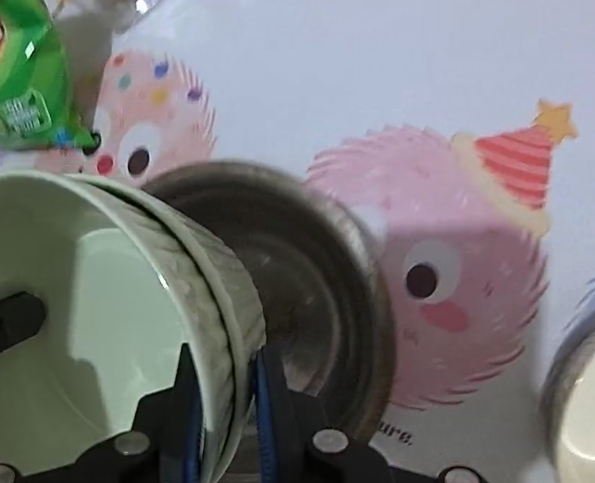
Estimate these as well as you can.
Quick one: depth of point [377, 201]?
~9.8 inches.
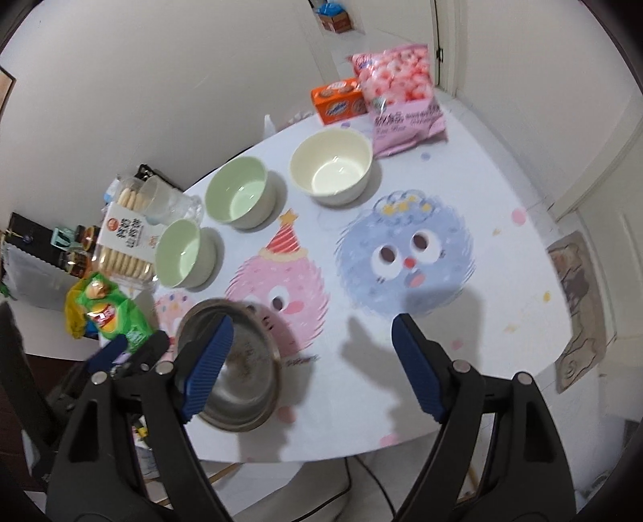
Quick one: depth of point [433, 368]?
~3.0 inches.
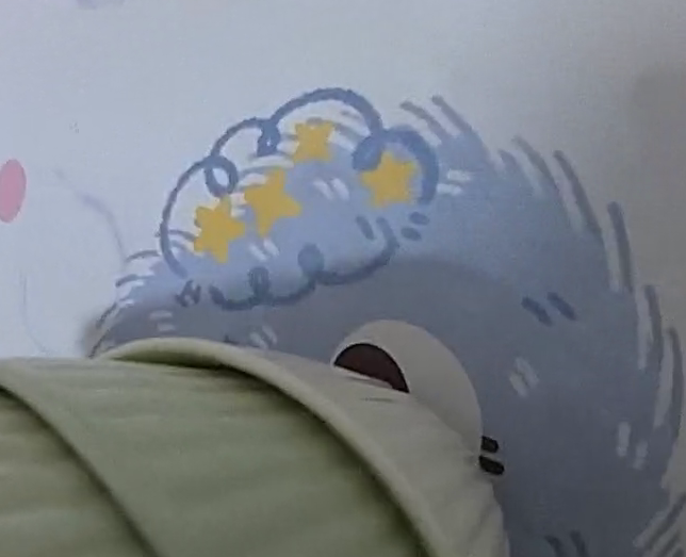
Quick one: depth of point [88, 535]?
~2.5 inches.
